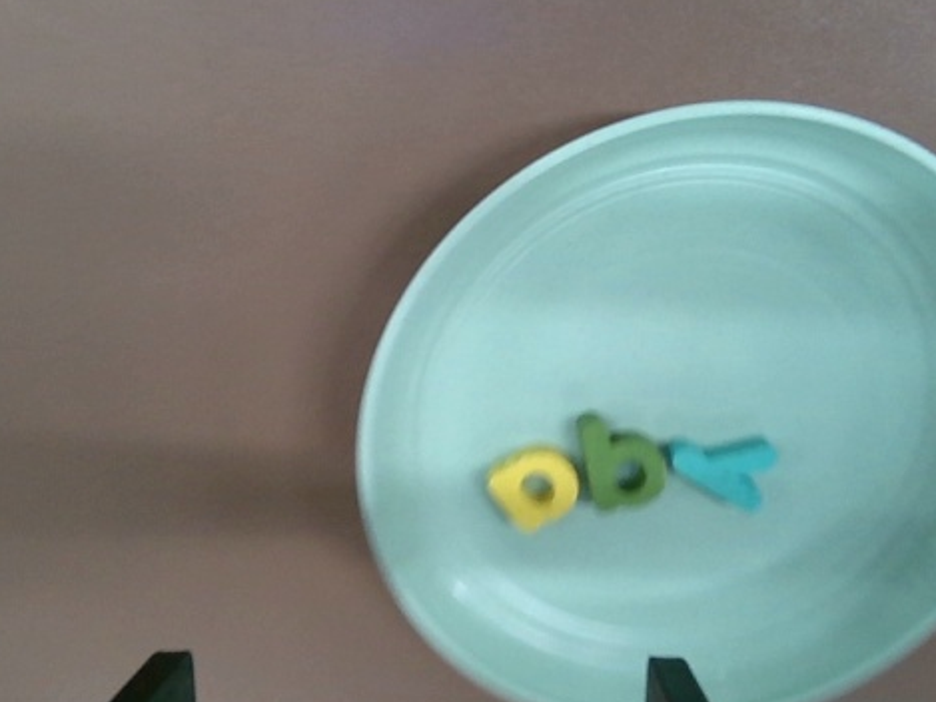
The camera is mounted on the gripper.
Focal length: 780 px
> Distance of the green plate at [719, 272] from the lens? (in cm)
Looks like 22.3 centimeters.
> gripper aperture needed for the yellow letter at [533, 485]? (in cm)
About 2.6 centimeters.
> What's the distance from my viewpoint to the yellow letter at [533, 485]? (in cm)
I'd estimate 24.6 centimeters.
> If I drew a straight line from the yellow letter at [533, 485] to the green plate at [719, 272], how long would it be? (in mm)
I'd say 86 millimeters.
